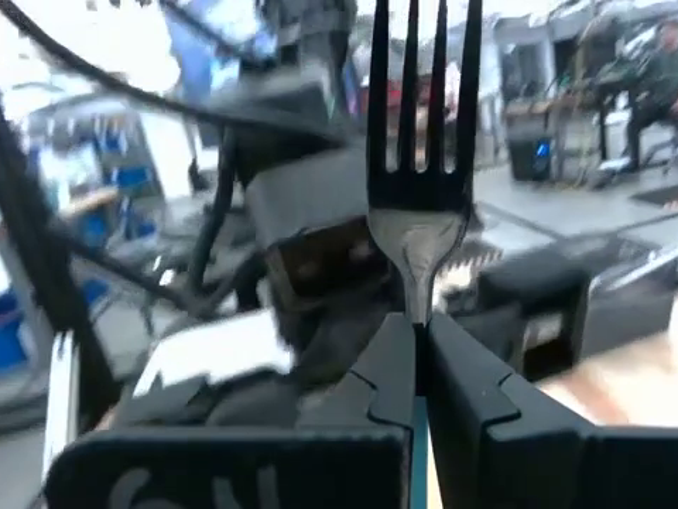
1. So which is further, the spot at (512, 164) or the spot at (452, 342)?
the spot at (512, 164)
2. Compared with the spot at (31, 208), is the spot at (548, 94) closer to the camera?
no
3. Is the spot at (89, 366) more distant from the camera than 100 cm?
no
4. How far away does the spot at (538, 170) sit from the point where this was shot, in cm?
436.0 cm
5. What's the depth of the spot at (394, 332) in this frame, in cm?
9.2 cm
